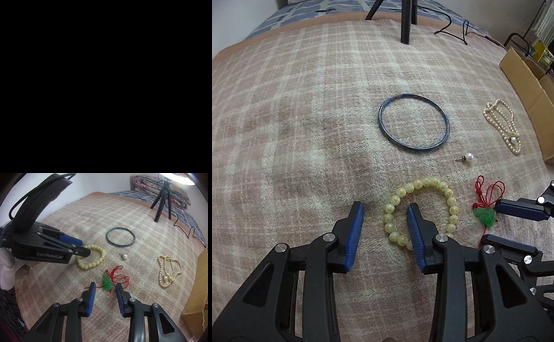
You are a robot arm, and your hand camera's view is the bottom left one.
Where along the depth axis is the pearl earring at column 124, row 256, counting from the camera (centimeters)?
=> 14.9 cm
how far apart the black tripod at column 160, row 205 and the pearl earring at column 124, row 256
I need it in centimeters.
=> 27.3 cm
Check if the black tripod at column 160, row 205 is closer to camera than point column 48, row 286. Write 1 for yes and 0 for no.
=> 0
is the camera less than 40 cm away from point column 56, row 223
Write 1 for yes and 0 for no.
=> 1
